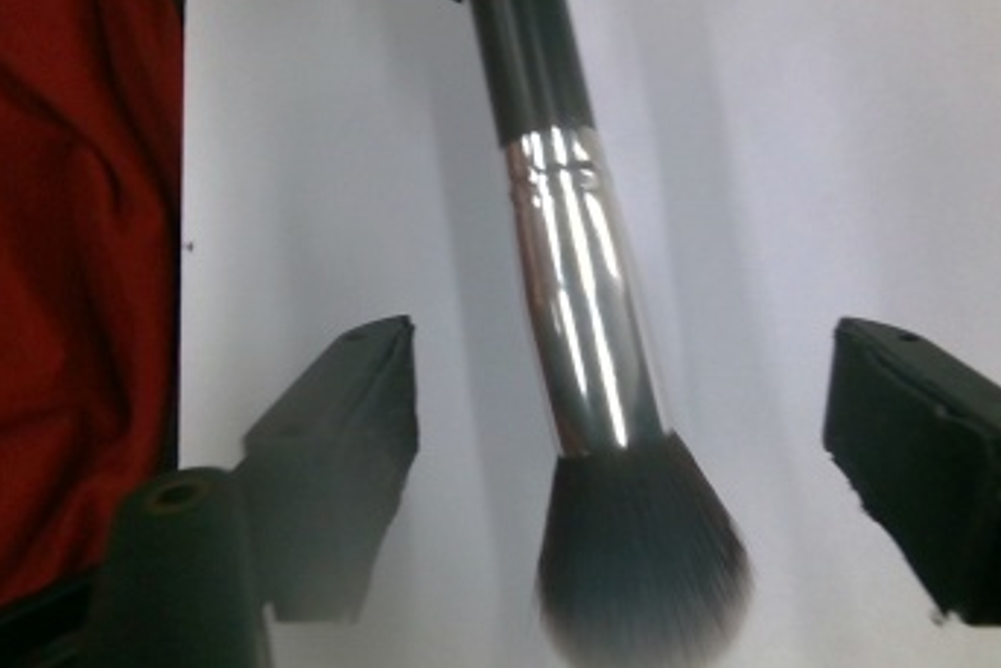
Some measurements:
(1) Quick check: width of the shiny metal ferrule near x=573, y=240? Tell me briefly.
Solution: Something like 1.7cm.
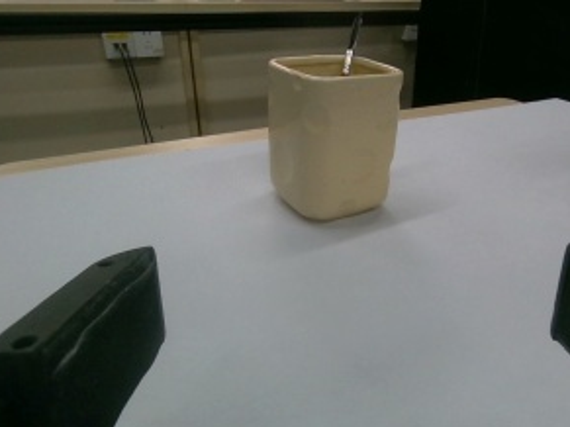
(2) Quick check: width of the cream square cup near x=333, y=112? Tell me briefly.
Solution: Something like 9.6cm.
